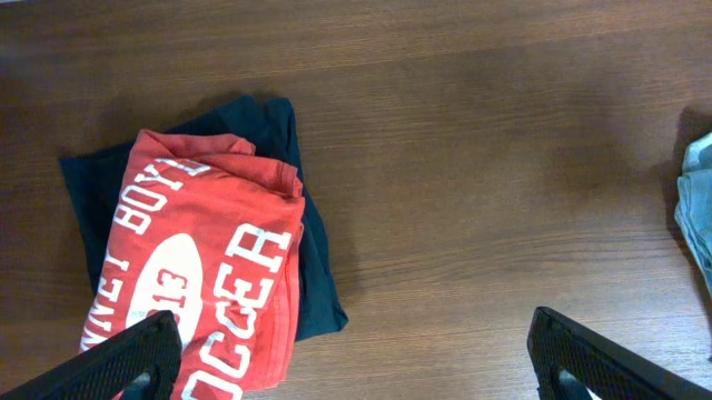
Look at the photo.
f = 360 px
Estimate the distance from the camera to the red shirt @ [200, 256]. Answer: 12.8 in
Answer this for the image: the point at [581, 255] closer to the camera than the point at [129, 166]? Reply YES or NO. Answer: NO
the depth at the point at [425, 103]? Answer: 17.4 in
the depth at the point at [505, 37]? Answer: 17.5 in
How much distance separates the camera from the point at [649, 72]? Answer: 16.9 in
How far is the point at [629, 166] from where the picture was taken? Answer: 16.7 in
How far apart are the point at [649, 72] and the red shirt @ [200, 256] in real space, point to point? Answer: 21.4 in
